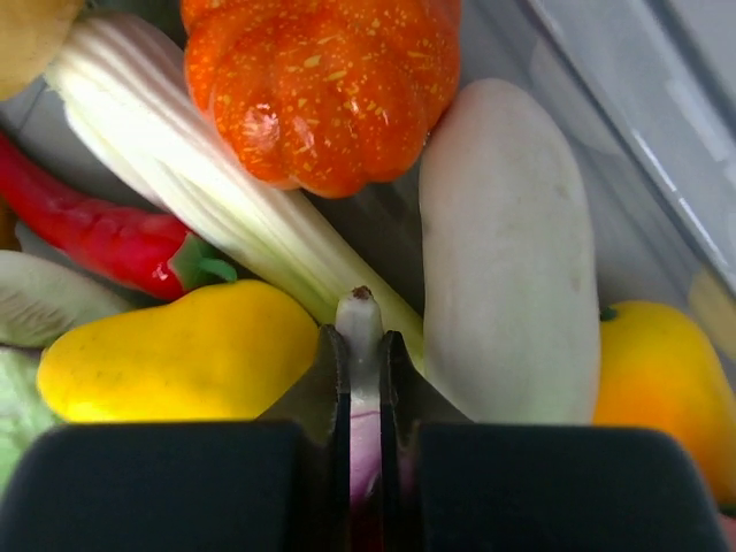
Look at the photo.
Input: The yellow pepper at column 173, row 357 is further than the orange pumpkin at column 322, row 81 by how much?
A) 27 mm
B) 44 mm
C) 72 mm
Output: A
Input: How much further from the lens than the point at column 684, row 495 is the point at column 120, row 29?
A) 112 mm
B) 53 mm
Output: A
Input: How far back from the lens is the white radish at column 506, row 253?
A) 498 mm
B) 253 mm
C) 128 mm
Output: C
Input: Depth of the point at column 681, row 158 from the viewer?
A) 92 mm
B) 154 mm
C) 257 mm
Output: B
